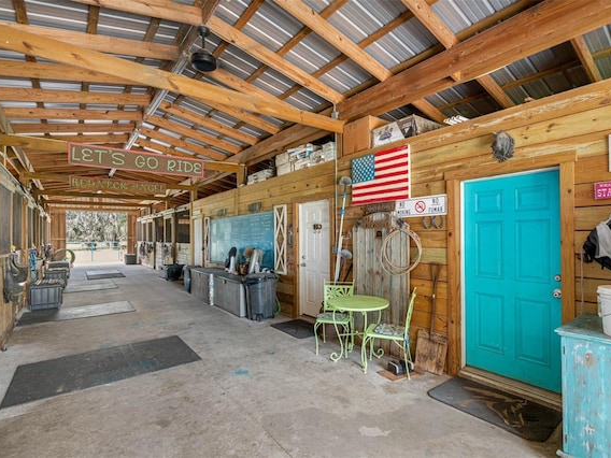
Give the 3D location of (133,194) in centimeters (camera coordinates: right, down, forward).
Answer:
(-729, -149, 1433)

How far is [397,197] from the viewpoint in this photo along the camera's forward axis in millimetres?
3924

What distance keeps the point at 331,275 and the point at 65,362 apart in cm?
347

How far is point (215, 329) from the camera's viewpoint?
5200 millimetres

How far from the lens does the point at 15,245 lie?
20.1 feet

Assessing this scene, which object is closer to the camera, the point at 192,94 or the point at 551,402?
the point at 551,402

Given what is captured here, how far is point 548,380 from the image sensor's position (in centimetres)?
282

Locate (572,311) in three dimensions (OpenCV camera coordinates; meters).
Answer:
(2.15, 0.66, 2.60)

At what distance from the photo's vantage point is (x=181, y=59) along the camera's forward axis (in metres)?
4.41

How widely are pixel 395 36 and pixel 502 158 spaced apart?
64.2 inches

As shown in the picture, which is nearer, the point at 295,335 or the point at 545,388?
the point at 545,388

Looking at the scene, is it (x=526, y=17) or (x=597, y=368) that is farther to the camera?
(x=526, y=17)

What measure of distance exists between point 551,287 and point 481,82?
7.15ft

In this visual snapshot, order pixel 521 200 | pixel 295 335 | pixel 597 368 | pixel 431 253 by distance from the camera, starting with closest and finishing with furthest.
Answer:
pixel 597 368
pixel 521 200
pixel 431 253
pixel 295 335

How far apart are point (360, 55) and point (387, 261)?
2.38 meters

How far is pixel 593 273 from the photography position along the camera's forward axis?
252cm

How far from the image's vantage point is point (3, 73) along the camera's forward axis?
427 centimetres

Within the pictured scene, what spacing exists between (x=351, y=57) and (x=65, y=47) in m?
2.69

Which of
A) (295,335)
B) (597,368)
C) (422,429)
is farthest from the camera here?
(295,335)

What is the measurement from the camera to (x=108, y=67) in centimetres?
314

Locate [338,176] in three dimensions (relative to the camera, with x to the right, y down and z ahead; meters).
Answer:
(0.49, -0.77, 4.87)

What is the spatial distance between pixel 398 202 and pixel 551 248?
160cm

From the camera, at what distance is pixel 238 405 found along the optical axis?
2.85 m
